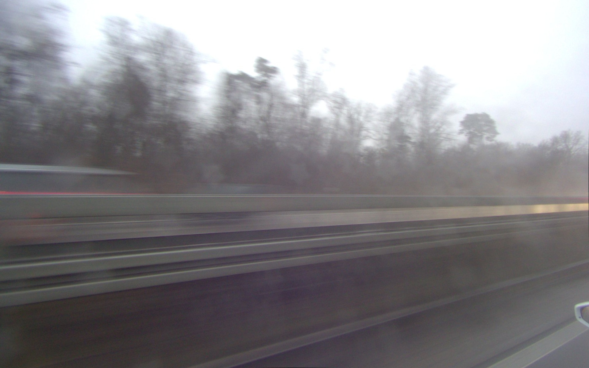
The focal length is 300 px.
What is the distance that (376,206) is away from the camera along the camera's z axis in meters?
4.56

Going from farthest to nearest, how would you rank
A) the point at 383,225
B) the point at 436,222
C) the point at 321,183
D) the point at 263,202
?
the point at 321,183
the point at 436,222
the point at 383,225
the point at 263,202

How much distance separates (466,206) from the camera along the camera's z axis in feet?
18.8

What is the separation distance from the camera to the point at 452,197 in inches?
219

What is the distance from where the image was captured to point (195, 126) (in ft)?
90.5

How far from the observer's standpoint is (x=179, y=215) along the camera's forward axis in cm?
315

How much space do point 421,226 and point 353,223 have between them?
5.87 feet

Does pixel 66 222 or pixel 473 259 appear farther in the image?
pixel 473 259

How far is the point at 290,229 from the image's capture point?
4.47 metres

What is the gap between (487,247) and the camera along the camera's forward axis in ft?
19.5

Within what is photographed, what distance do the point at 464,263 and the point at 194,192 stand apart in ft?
15.3

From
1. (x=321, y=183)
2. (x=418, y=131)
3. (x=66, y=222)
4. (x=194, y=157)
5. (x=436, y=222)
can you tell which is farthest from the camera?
(x=418, y=131)

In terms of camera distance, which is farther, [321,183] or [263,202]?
[321,183]

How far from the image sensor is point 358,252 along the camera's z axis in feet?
13.5

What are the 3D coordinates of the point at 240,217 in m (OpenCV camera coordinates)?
(-0.66, 0.35, 3.54)

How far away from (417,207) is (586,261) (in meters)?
4.30

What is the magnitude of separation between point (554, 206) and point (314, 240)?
8218 mm

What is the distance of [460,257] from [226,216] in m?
4.46

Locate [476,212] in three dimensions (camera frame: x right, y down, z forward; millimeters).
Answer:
(3557, 505, 5978)

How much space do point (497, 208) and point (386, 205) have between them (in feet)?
11.1

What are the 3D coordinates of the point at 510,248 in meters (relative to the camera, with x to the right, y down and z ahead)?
(4.71, 1.33, 6.65)

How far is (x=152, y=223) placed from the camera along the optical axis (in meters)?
3.17

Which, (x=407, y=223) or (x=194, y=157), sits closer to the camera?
(x=407, y=223)
